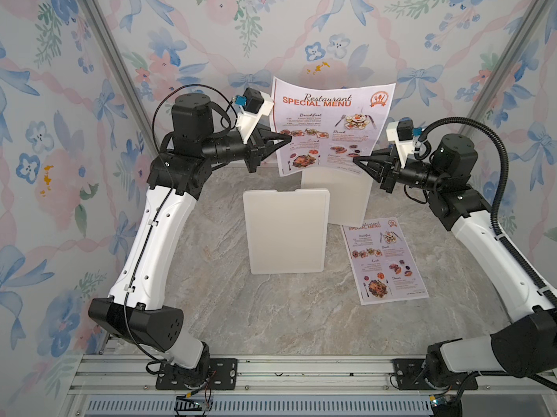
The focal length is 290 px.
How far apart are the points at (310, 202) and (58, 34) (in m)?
0.727
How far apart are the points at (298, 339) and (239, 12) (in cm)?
93.1
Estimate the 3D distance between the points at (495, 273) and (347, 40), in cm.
73.7
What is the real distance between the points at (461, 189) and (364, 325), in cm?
48.4
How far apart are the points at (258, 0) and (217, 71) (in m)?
0.245
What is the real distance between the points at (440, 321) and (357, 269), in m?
0.267
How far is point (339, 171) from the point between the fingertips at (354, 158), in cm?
6.1
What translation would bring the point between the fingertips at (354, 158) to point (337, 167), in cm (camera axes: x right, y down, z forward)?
-3.0, 1.6, 5.1
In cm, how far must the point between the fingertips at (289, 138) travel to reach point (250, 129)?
10.8
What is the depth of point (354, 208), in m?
0.993
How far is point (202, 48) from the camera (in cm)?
90.0
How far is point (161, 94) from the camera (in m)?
1.013
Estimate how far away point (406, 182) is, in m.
0.622
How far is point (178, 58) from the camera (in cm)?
92.2
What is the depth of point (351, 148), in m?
0.631
